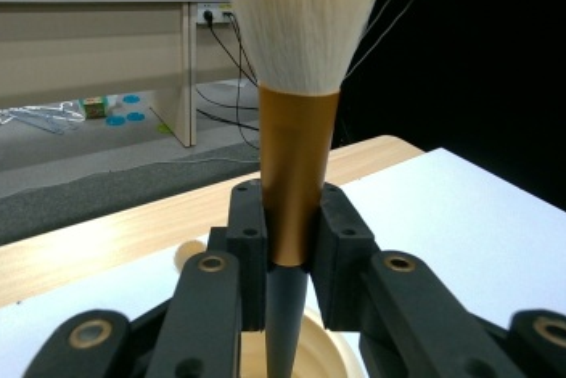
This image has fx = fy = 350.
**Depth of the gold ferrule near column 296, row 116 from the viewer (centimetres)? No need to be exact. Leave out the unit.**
8

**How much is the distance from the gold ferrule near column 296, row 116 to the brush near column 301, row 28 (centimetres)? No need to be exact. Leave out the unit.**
2

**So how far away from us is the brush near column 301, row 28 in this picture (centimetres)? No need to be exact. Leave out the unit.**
6

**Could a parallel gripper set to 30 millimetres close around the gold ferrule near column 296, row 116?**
yes

